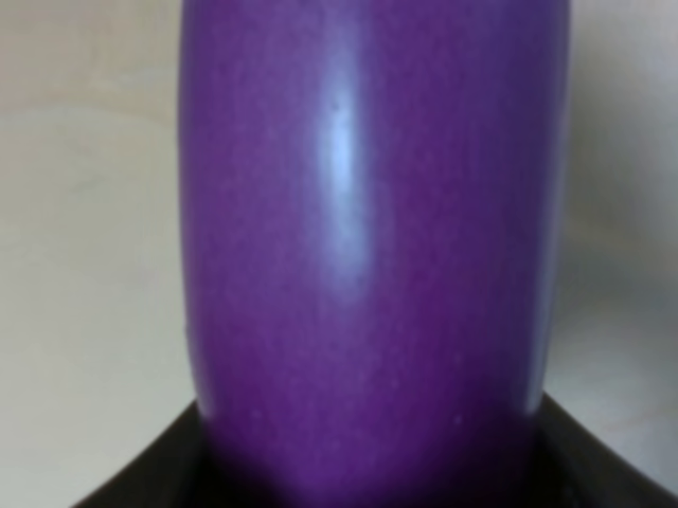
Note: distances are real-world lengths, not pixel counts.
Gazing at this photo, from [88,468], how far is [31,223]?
0.404 ft

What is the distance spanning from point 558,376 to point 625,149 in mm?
122

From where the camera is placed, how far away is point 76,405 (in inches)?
12.55

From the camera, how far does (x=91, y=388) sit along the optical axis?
1.047 feet

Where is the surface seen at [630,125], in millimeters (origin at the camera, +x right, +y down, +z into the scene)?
(150, -64, 333)

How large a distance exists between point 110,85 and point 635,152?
266 mm

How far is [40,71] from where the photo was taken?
1.032 ft

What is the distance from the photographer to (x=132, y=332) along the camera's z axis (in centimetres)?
32.0

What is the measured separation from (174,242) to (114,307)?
0.140ft

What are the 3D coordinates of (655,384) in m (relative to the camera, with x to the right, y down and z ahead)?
(0.168, 0.071, 0.344)

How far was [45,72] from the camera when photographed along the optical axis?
1.033 ft

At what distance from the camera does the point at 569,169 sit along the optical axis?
1.086 ft

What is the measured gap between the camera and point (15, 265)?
315 millimetres

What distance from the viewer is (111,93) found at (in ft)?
1.041

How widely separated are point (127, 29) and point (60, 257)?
0.381 feet

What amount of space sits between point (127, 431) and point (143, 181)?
0.406 feet

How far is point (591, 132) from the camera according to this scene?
331mm

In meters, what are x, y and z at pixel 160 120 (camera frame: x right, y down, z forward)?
(-0.088, -0.065, 0.319)
